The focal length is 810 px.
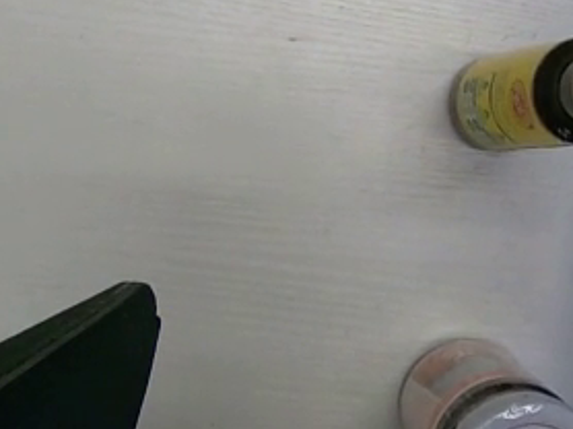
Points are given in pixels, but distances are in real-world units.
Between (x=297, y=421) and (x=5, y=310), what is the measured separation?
0.135 m

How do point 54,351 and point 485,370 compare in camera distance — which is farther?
point 485,370

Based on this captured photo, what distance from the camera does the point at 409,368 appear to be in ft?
1.225

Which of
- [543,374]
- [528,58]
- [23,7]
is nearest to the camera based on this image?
[528,58]

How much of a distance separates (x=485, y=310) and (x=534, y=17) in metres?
0.138

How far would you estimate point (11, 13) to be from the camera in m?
0.351

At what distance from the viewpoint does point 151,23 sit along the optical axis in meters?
0.354

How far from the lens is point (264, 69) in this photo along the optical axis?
35.8cm

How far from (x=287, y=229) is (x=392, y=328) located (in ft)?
0.219

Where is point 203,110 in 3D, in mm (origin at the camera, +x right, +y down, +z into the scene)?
(-35, -45, 358)

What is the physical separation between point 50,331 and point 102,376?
14mm

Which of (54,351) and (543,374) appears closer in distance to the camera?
(54,351)

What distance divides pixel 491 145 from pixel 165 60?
0.470ft

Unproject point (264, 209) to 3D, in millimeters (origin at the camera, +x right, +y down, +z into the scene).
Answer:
(-8, -2, 363)

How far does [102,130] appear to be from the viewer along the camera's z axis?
35.7 cm

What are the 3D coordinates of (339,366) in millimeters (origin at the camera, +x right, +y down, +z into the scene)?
(25, 69, 372)

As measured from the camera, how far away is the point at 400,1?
0.357 m

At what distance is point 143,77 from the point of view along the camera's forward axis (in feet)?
1.168

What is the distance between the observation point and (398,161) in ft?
1.194

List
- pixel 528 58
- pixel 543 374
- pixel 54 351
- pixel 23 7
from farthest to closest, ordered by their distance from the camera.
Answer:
pixel 543 374, pixel 23 7, pixel 528 58, pixel 54 351

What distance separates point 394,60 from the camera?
36.0 cm

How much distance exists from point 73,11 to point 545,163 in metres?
0.218
